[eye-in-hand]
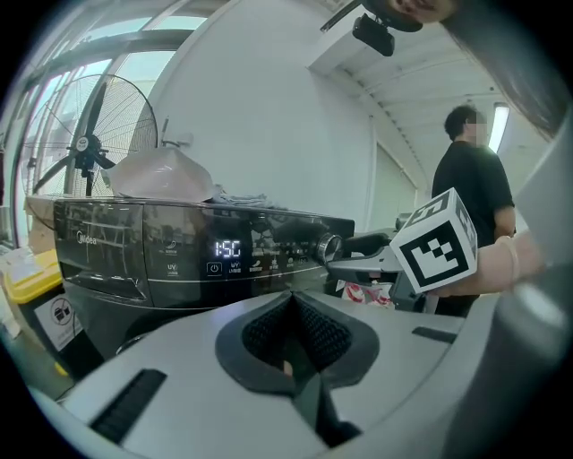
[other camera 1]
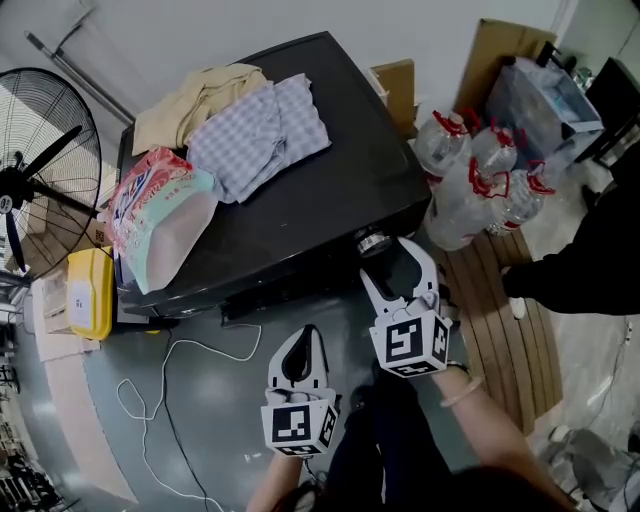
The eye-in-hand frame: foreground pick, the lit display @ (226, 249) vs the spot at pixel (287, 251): the lit display @ (226, 249)
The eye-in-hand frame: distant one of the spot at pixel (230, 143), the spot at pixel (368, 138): the spot at pixel (368, 138)
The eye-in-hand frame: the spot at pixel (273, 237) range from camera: 0.188 metres
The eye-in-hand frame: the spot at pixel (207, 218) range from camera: 0.142 metres
